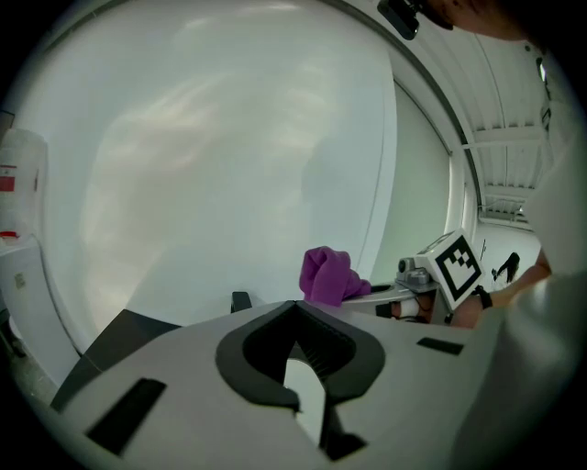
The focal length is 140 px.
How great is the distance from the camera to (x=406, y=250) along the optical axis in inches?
26.61

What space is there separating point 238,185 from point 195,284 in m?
0.29

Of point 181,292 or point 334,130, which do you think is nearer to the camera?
point 181,292

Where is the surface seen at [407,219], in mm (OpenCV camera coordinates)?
(647, -86, 658)

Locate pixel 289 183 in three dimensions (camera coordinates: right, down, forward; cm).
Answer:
(-1.3, -13.9, 35.9)

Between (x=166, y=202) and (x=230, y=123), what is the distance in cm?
26.0

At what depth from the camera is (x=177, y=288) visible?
0.30 meters

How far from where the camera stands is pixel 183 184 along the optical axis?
275mm

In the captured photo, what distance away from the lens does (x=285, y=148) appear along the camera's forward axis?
1.117ft

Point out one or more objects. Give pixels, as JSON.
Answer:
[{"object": "cloth", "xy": [328, 274]}]

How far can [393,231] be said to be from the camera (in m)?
0.62

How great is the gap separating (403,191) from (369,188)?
0.40 meters

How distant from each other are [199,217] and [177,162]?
0.15 m

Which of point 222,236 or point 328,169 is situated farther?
point 328,169

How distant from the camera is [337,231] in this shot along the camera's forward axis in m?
0.43

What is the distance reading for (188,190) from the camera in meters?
0.28

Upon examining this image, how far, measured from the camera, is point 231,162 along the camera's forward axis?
30.5 centimetres
